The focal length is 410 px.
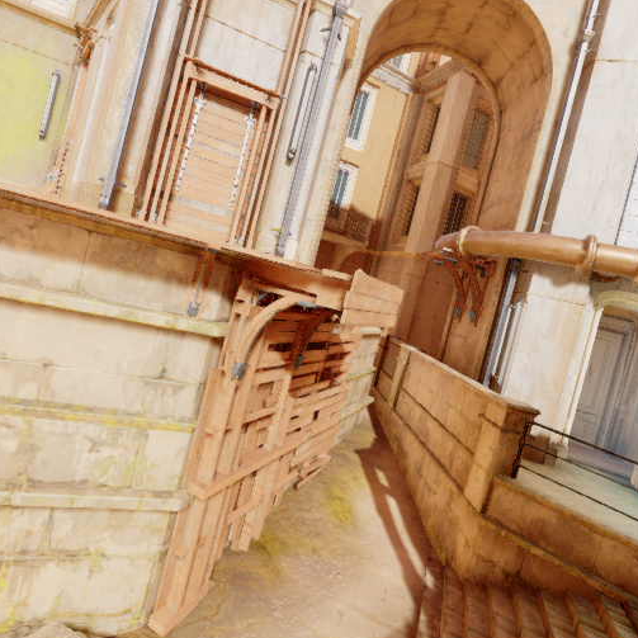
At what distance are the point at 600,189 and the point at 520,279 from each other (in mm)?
2205

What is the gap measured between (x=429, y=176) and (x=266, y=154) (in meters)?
11.6

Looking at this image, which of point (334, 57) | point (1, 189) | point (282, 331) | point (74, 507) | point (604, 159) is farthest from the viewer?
point (604, 159)

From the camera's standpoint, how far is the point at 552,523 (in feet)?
20.2

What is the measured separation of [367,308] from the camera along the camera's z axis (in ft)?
16.2

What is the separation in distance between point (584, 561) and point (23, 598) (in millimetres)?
7136

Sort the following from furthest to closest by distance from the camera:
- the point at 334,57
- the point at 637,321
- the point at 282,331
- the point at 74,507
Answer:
1. the point at 637,321
2. the point at 334,57
3. the point at 282,331
4. the point at 74,507

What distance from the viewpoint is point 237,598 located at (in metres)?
5.99

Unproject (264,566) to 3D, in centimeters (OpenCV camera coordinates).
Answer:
(-85, 385, 665)

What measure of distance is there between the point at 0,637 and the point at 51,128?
10.4m

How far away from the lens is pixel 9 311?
14.4 feet

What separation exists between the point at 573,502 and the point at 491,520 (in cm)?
126

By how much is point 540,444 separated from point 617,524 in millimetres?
1982

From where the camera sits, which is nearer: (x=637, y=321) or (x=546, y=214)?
(x=546, y=214)

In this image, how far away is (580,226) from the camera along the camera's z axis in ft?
25.5

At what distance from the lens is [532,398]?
7977 millimetres

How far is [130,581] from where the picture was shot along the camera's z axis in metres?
5.26

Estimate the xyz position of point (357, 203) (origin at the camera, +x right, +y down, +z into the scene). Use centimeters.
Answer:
(183, -556, 1903)

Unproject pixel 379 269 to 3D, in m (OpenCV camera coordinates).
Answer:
(2.94, -2.43, 19.39)

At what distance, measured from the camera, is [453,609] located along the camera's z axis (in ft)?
20.9

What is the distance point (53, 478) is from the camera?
476cm

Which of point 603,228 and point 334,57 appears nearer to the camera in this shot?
point 334,57

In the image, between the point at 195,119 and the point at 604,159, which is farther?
the point at 604,159
